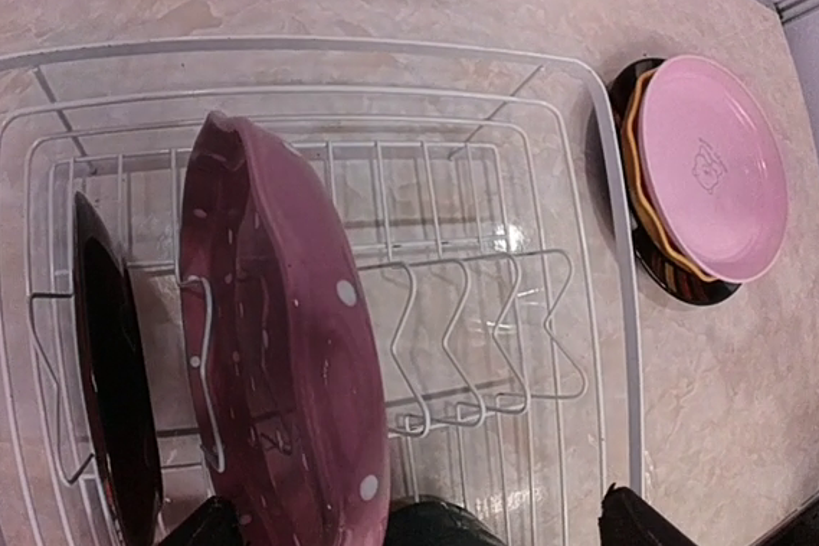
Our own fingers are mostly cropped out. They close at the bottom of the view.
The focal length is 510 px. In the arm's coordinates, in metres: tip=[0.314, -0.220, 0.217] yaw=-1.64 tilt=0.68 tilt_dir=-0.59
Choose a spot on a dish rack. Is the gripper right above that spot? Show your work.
Dish rack: pixel (442, 146)
Where the gripper would land: (388, 495)
Offset right in the picture ≈ 0.102 m
Offset up in the picture ≈ 0.162 m
Picture right, in the arm's axes = (cos(yaw), sin(yaw)) = (cos(-1.64), sin(-1.64)) = (-0.069, -0.998)
Picture up, in the arm's axes = (-sin(yaw), cos(yaw)) = (0.998, -0.069)
Move = offset right · picture right + offset up · picture up = 0.102 · (-0.069, -0.998) + 0.162 · (0.998, -0.069) = (0.155, -0.113) m
New position = tip + move = (0.314, -0.220) + (0.155, -0.113) = (0.469, -0.333) m
Distance to move = √(0.155² + (-0.113)²) = 0.192 m
Lined up (within 0.02 m)? 0.192 ≥ 0.02, so no
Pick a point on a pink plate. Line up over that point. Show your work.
Pink plate: pixel (707, 143)
Where the gripper would land: (388, 495)
Offset right in the picture ≈ 0.345 m
Offset up in the picture ≈ 0.192 m
Picture right, in the arm's axes = (cos(yaw), sin(yaw)) = (cos(-1.64), sin(-1.64)) = (-0.069, -0.998)
Picture up, in the arm's axes = (-sin(yaw), cos(yaw)) = (0.998, -0.069)
Move = offset right · picture right + offset up · picture up = 0.345 · (-0.069, -0.998) + 0.192 · (0.998, -0.069) = (0.168, -0.358) m
New position = tip + move = (0.314, -0.220) + (0.168, -0.358) = (0.482, -0.578) m
Distance to move = √(0.168² + (-0.358)²) = 0.395 m
Lined up before moving (within 0.02 m)? 0.395 ≥ 0.02, so no
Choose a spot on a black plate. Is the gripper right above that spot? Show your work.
Black plate: pixel (112, 369)
Where the gripper would land: (388, 495)
Offset right in the picture ≈ -0.070 m
Offset up in the picture ≈ 0.028 m
Picture right, in the arm's axes = (cos(yaw), sin(yaw)) = (cos(-1.64), sin(-1.64)) = (-0.069, -0.998)
Picture up, in the arm's axes = (-sin(yaw), cos(yaw)) = (0.998, -0.069)
Move = offset right · picture right + offset up · picture up = -0.070 · (-0.069, -0.998) + 0.028 · (0.998, -0.069) = (0.033, 0.068) m
New position = tip + move = (0.314, -0.220) + (0.033, 0.068) = (0.347, -0.152) m
Distance to move = √(0.033² + 0.068²) = 0.076 m
Lined up (within 0.02 m)? 0.076 ≥ 0.02, so no
